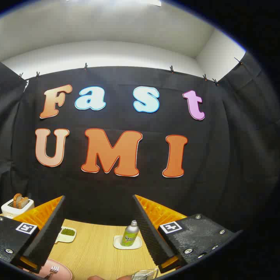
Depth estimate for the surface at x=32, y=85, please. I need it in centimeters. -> Roughly 78.3 centimeters.
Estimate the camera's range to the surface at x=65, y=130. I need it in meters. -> About 0.768 meters.
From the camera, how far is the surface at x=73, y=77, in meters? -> It's about 0.844 meters away.
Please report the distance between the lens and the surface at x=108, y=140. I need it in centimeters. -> It's about 78.8 centimeters away.
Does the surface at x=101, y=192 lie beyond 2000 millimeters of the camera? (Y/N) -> N
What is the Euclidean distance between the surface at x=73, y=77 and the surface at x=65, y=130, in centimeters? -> It comes to 54.6 centimeters.
